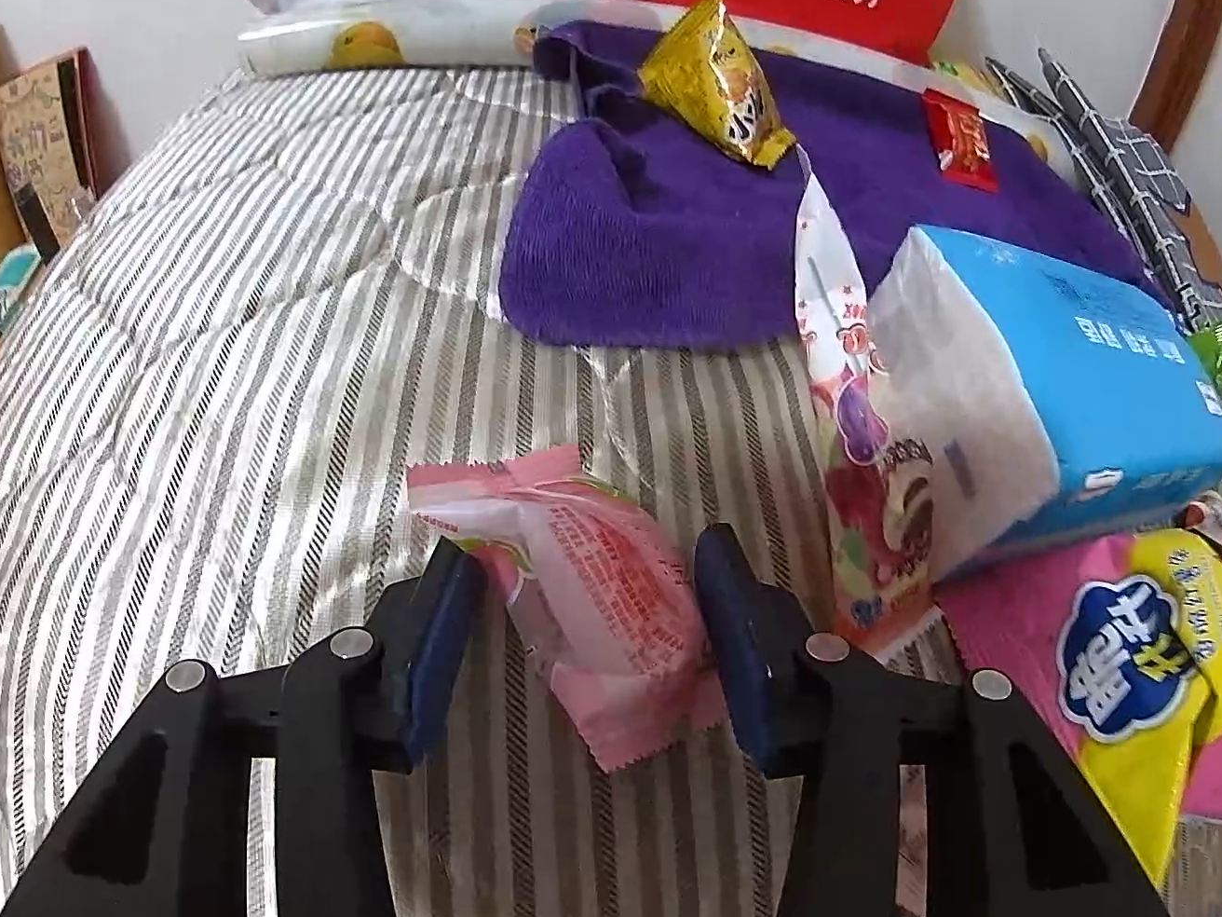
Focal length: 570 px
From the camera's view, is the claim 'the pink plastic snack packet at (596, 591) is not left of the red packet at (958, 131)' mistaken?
yes
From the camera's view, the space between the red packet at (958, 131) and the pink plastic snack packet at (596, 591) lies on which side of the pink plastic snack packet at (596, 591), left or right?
right
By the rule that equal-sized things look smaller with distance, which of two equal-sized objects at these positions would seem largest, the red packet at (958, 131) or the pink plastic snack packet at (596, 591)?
the pink plastic snack packet
